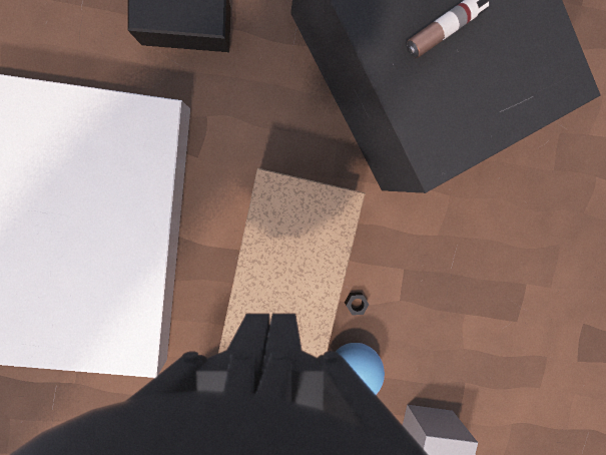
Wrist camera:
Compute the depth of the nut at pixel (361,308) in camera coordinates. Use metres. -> 0.302 metres
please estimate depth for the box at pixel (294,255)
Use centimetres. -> 25.4 centimetres
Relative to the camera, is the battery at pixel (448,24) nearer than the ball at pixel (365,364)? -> yep
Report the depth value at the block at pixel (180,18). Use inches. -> 9.6 inches
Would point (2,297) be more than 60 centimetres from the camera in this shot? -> nope
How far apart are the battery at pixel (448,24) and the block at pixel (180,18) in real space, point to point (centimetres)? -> 16.5 centimetres
